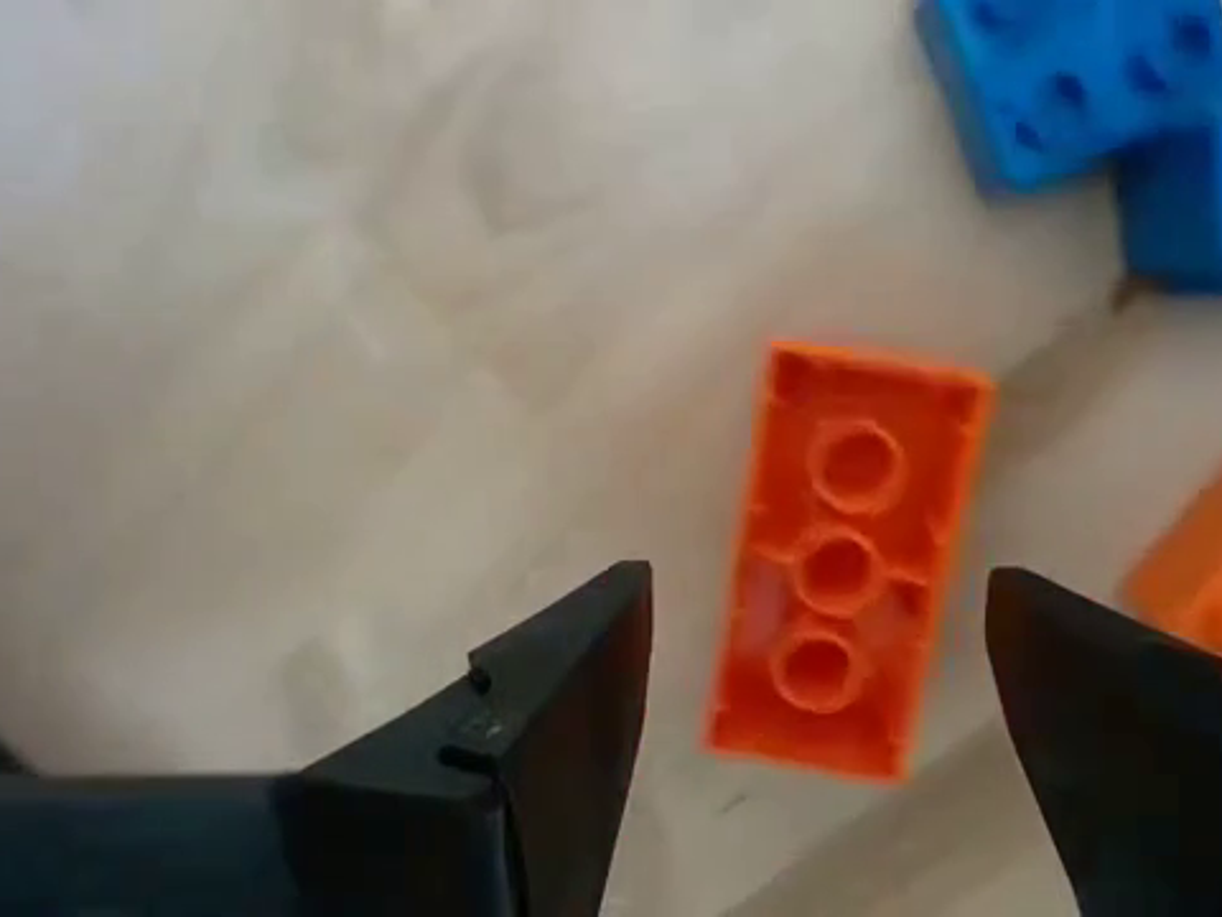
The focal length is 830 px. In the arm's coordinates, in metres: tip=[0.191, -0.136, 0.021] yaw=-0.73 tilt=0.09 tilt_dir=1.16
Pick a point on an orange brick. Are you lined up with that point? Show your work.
Orange brick: at (846, 554)
Going straight down, the gripper lands at: (809, 585)
Gap right in the picture ≈ 0.004 m
Gap up in the picture ≈ 0.004 m
Picture right, in the arm's axes = (cos(yaw), sin(yaw)) = (cos(-0.73), sin(-0.73)) = (0.745, -0.667)
Picture up, in the arm's axes = (-sin(yaw), cos(yaw)) = (0.667, 0.745)
Move = gap right × picture right + gap up × picture up = 0.004 × (0.745, -0.667) + 0.004 × (0.667, 0.745) = (0.006, 0.000) m
Goal = tip + move = (0.191, -0.136) + (0.006, 0.000) = (0.197, -0.136) m
Distance to move = √(0.006² + 0.000²) = 0.006 m
Lined up (within 0.02 m)? 0.006 < 0.02, so yes
